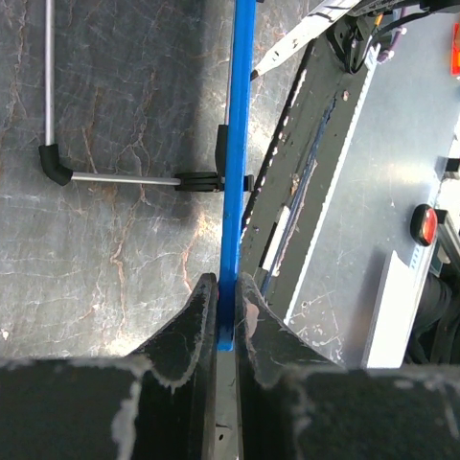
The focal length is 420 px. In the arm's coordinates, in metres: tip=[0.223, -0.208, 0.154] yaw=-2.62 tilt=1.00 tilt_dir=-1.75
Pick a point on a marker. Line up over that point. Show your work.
Marker: at (294, 43)
Going straight down, the gripper lands at: (52, 231)
Error right in the image ≈ 0.062 m
Error up in the image ≈ 0.094 m
Image right, in the arm's axes = (cos(yaw), sin(yaw)) = (cos(-2.62), sin(-2.62)) = (-0.867, -0.498)
Image up, in the arm's axes = (-sin(yaw), cos(yaw)) = (0.498, -0.867)
Move = error right × image right + error up × image up = 0.062 × (-0.867, -0.498) + 0.094 × (0.498, -0.867) = (-0.007, -0.112) m
Goal = tip + move = (0.223, -0.208) + (-0.007, -0.112) = (0.216, -0.320) m
Distance to move = √((-0.007)² + (-0.112)²) = 0.112 m
Lined up already (within 0.02 m)? 0.112 ≥ 0.02, so no
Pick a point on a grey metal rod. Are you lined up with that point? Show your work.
Grey metal rod: at (80, 176)
Going straight down, the gripper lands at: (52, 231)
Error right in the image ≈ 0.018 m
Error up in the image ≈ 0.032 m
Image right, in the arm's axes = (cos(yaw), sin(yaw)) = (cos(-2.62), sin(-2.62)) = (-0.867, -0.498)
Image up, in the arm's axes = (-sin(yaw), cos(yaw)) = (0.498, -0.867)
Move = error right × image right + error up × image up = 0.018 × (-0.867, -0.498) + 0.032 × (0.498, -0.867) = (0.000, -0.037) m
Goal = tip + move = (0.223, -0.208) + (0.000, -0.037) = (0.223, -0.245) m
Distance to move = √(0.000² + (-0.037)²) = 0.037 m
Lined up (within 0.02 m)? 0.037 ≥ 0.02, so no
